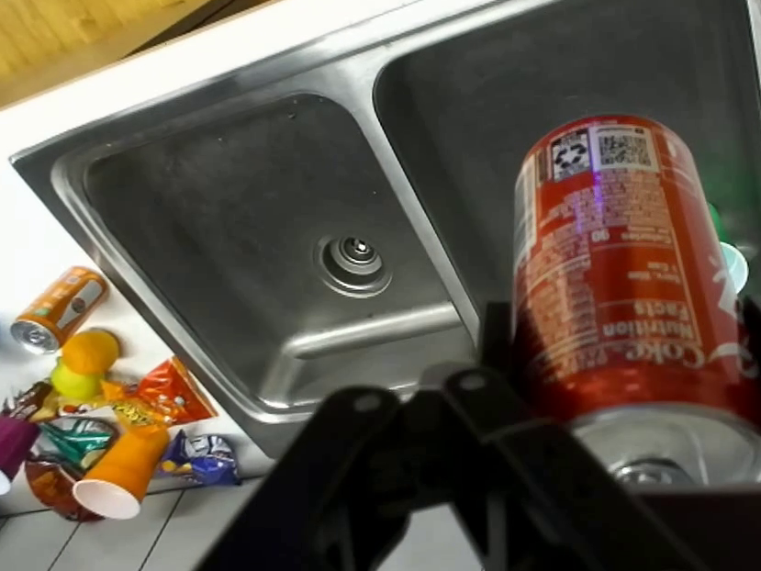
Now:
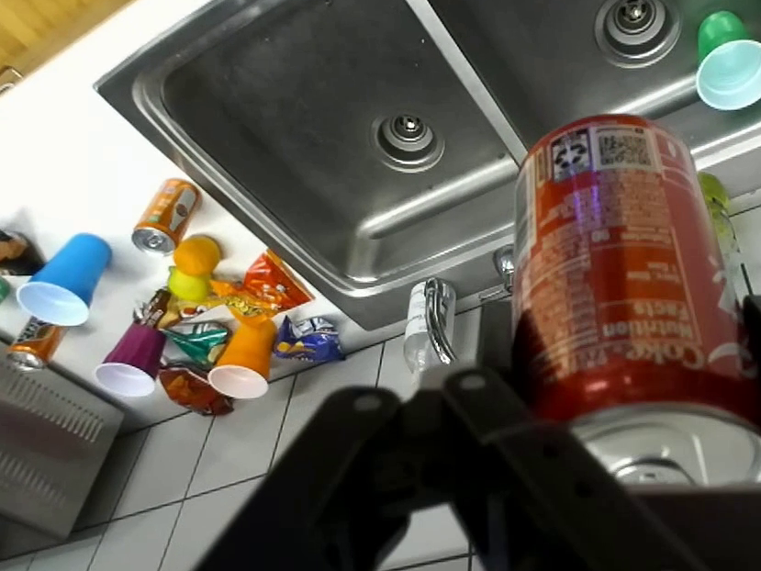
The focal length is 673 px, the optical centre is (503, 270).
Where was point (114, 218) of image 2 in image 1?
[11, 296]
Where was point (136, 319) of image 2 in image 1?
[6, 408]
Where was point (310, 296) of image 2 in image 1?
[212, 413]
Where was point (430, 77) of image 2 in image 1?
[387, 208]
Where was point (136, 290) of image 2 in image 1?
[17, 374]
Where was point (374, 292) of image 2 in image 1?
[285, 420]
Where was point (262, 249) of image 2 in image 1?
[167, 355]
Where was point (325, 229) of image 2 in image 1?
[245, 342]
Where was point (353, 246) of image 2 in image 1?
[275, 363]
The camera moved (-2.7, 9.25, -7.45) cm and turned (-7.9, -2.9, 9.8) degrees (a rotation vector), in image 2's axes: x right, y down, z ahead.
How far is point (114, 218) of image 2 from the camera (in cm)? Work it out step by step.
Same point in image 1: (11, 296)
Lens distortion: small
Corrected for the turn = (11, 296) rotated by (7.9, 2.9, -9.8) degrees = (66, 282)
Disparity in y = 282 - 218 = 64 px
Pixels from centre = 282 - 270 = 12 px
Depth = (focal length * move down - pixels from centre * move ahead) / disparity = (673 * 9.25 - 12 * (-7.45)) / 64 = (6225.25 - (-89.4)) / 64 = 6314.65 / 64 = 98.7 cm
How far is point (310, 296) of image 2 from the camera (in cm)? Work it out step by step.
Same point in image 1: (212, 413)
Lens distortion: small
Corrected for the turn = (212, 413) rotated by (7.9, 2.9, -9.8) degrees = (277, 359)
Disparity in y = 359 - 296 = 63 px
Pixels from centre = 359 - 270 = 89 px
Depth = (focal length * move down - pixels from centre * move ahead) / disparity = (673 * 9.25 - 89 * (-7.45)) / 63 = (6225.25 - (-663.05)) / 63 = 6888.3 / 63 = 109.3 cm
